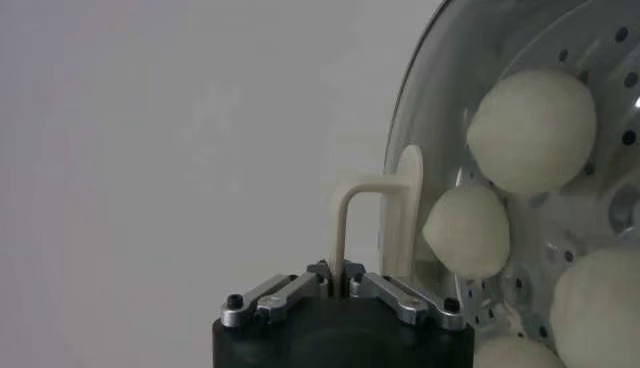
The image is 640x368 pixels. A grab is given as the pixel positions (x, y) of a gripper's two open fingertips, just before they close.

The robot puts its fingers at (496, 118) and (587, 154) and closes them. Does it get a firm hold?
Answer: Yes

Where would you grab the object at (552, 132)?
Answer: [[518, 204], [539, 56]]

